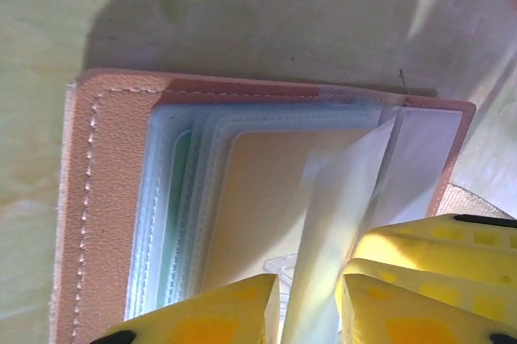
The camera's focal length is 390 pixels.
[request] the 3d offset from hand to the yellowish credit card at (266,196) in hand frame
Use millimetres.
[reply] 10 millimeters to the left; 18 millimeters up; 5 millimeters forward
